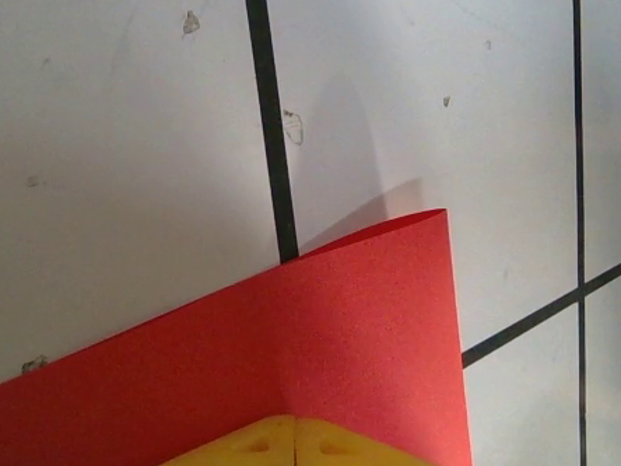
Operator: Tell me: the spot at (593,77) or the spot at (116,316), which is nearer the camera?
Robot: the spot at (116,316)
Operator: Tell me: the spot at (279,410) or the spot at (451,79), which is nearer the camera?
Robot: the spot at (279,410)
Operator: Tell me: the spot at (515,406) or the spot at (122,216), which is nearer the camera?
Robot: the spot at (122,216)
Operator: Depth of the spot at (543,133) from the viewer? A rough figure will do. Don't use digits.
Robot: five inches
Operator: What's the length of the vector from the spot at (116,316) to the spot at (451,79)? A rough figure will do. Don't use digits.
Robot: three inches
